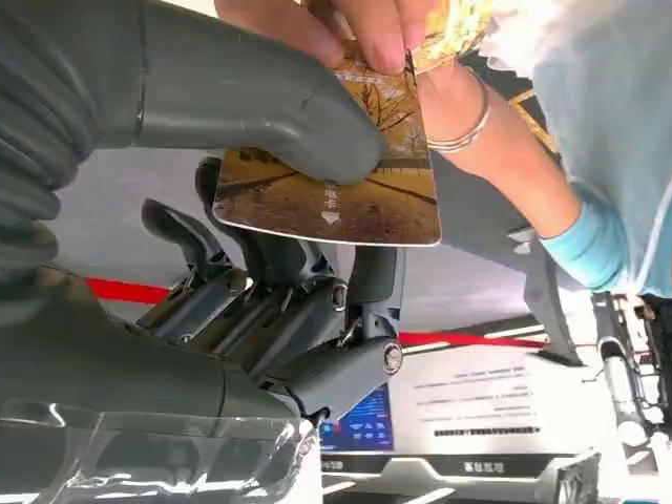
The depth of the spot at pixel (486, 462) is 6.53 m.
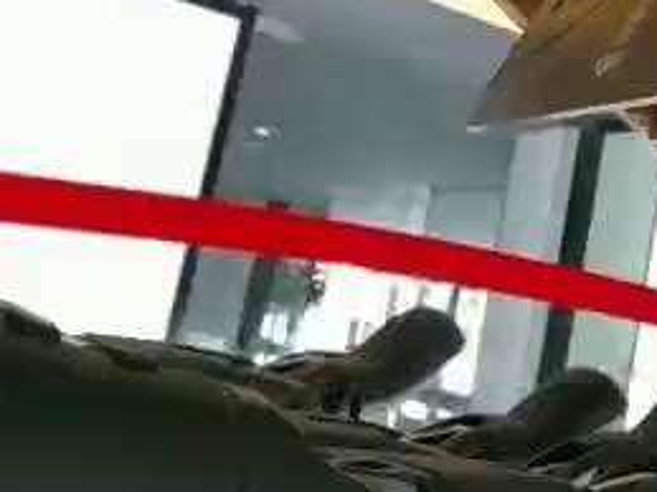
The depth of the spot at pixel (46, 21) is 3.42 m.
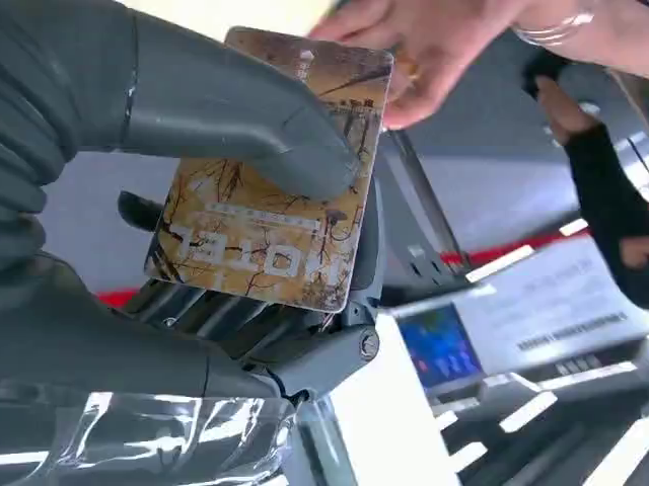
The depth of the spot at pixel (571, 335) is 6.38 m.
